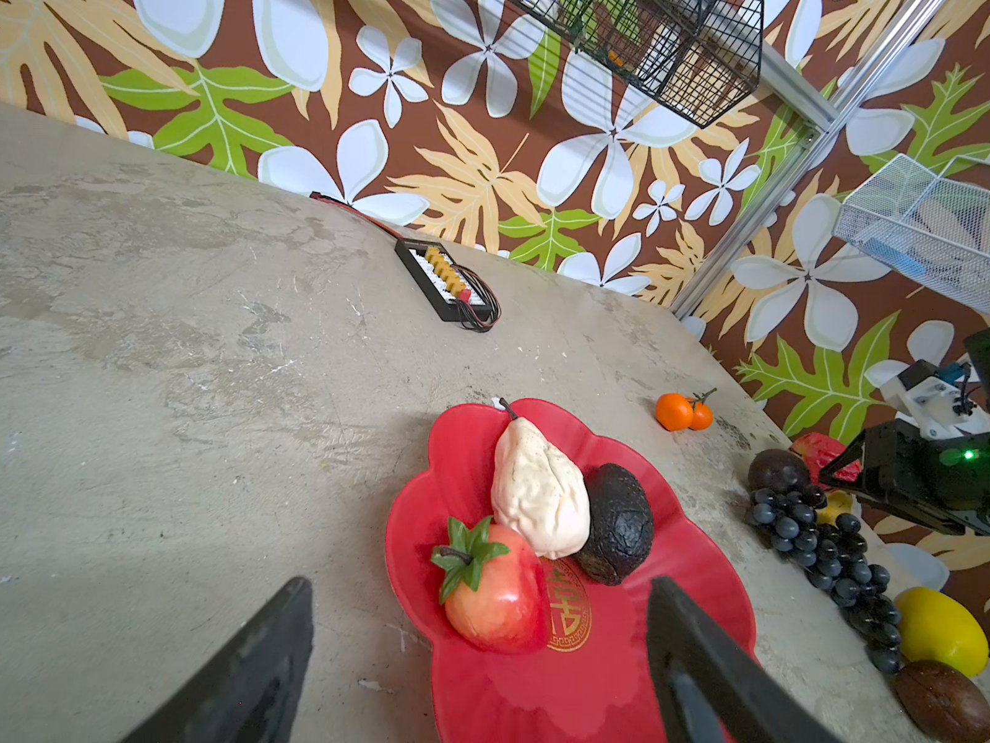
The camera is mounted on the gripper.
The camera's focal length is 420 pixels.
- Is the dark bumpy plastic avocado located at (x=613, y=553) at a distance of more than 6 inches from the gripper's fingertips, in a straight line? Answer yes or no.
- yes
- In which horizontal direction in the image should the gripper be moved to increase its clearance from the tomato located at (x=497, y=612)?
- left
- Should the gripper move down or up in the image to stay away from the tomato located at (x=497, y=612)?
- up
